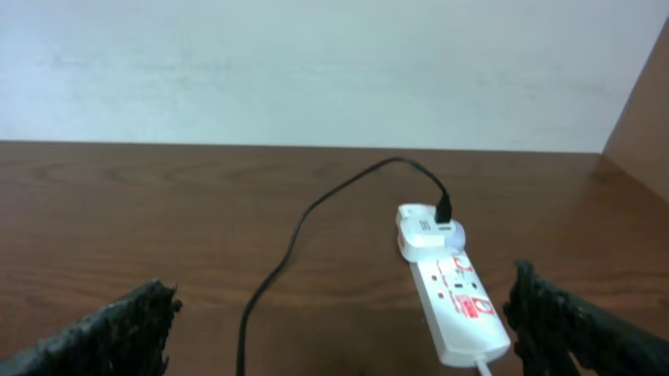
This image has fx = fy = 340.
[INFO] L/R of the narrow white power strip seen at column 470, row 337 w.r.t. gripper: right
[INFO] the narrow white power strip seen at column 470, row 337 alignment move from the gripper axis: 12.3 centimetres right, 17.6 centimetres down
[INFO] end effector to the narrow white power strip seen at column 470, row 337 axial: 14.6 centimetres
